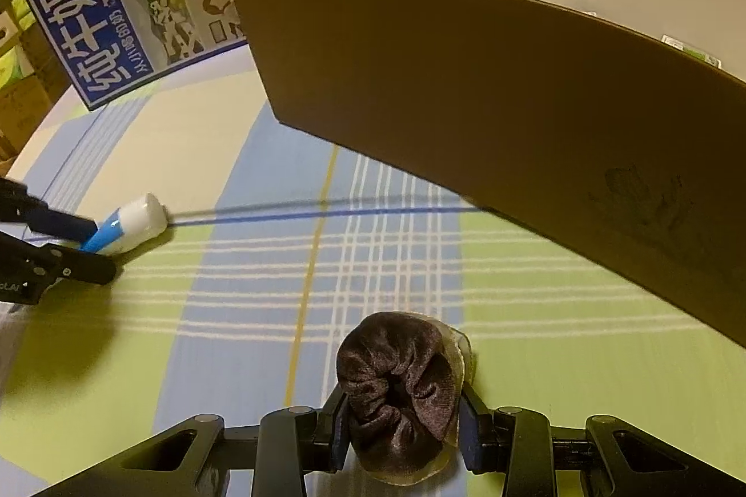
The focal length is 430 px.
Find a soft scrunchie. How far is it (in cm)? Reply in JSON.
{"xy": [402, 367], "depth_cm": 12.4}
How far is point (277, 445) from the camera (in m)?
0.08
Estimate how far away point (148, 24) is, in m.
0.30
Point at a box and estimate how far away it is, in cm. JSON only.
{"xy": [431, 37], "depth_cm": 15.1}
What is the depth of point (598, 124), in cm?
13.8
